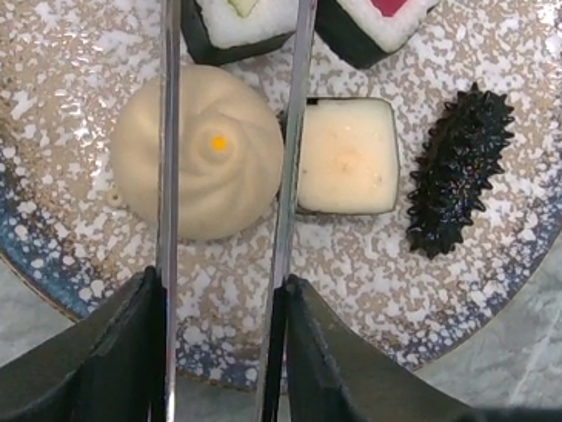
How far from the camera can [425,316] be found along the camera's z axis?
0.808ft

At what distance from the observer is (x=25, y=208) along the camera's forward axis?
0.195 meters

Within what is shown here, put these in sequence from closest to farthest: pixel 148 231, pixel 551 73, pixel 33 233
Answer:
pixel 33 233
pixel 148 231
pixel 551 73

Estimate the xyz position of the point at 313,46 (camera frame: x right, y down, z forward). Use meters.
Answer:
(0.012, -0.065, 0.240)

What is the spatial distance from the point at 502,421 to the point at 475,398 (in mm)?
260

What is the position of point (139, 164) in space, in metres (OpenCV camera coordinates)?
(-0.045, -0.015, 0.188)

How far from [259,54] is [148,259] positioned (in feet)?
0.287

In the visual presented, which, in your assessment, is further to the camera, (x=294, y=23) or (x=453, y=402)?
(x=294, y=23)

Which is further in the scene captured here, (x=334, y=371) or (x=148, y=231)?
(x=148, y=231)

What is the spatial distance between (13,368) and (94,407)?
13 mm

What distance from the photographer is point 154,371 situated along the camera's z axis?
136 millimetres

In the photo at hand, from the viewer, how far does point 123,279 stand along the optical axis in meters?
0.208

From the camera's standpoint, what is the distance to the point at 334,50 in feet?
0.796

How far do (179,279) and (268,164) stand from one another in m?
0.055

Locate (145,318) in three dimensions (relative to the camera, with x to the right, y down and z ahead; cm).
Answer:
(-2.8, 2.2, 12.4)

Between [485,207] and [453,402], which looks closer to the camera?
[453,402]

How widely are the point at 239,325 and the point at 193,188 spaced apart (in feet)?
0.199

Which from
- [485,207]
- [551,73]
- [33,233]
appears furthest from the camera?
[551,73]

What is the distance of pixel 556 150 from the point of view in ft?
0.890

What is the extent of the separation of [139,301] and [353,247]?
13.6cm

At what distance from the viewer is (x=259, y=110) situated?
201mm

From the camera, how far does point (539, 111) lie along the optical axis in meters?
0.275

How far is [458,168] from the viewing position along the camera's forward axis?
0.786 feet
